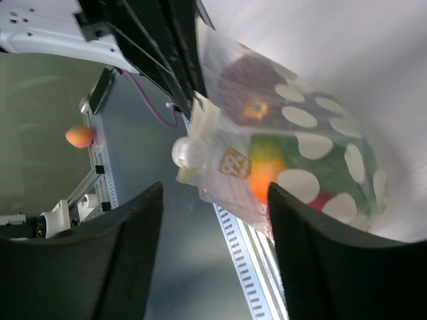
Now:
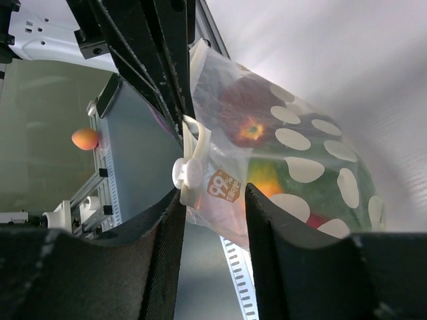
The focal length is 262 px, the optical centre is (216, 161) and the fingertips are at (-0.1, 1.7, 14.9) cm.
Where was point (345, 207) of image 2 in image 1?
[352, 181]
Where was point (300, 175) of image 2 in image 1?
[309, 151]
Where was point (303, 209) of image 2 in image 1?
[313, 184]
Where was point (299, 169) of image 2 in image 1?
[308, 145]
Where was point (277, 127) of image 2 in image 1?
[282, 105]
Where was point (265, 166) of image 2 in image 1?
[268, 146]
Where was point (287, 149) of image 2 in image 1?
[295, 127]
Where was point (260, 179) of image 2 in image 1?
[262, 157]
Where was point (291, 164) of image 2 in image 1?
[300, 140]
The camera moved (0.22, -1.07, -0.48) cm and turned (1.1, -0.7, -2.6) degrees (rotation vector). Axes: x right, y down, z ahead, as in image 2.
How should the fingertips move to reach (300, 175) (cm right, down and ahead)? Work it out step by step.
Match in image 1: (309, 151)
Lens distortion: small
Without the rotation = (309, 151) rotated by (-1.1, 0.7, 2.6) degrees = (313, 160)
Disparity in y = 160 − 175 = -15 px
Pixels from centre = 160 − 161 = -1 px
Depth = (focal length × move down − pixels from centre × move ahead) ÷ disparity = (262 × (-1.07) − (-1) × (-0.48)) ÷ (-15) = (-280.34 − 0.48) ÷ (-15) = -280.82 ÷ (-15) = 18.7 cm
Right of the camera = (x − centre x) × depth ÷ focal length = (300 − 216) × 18.7 ÷ 262 = 6.0 cm
Down from the camera = (y − centre y) × depth ÷ focal length = (175 − 161) × 18.7 ÷ 262 = 1.0 cm
Offset = (right, down, depth) − fingertips = (6.0, 1.0, 18.7) − (-0.1, 1.7, 14.9) = (6.1, -0.7, 3.8) cm
Between the fingers? no
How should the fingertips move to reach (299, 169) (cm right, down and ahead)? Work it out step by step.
Match in image 1: (308, 145)
Lens distortion: small
Without the rotation = (308, 145) rotated by (-1.1, 0.7, 2.6) degrees = (312, 154)
Disparity in y = 154 − 169 = -15 px
Pixels from centre = 154 − 161 = -7 px
Depth = (focal length × move down − pixels from centre × move ahead) ÷ disparity = (262 × (-1.07) − (-7) × (-0.48)) ÷ (-15) = (-280.34 − 3.36) ÷ (-15) = -283.7 ÷ (-15) = 18.9 cm
Right of the camera = (x − centre x) × depth ÷ focal length = (299 − 216) × 18.9 ÷ 262 = 6.0 cm
Down from the camera = (y − centre y) × depth ÷ focal length = (169 − 161) × 18.9 ÷ 262 = 0.6 cm
Offset = (right, down, depth) − fingertips = (6.0, 0.6, 18.9) − (-0.1, 1.7, 14.9) = (6.1, -1.1, 4.0) cm
Between the fingers? no
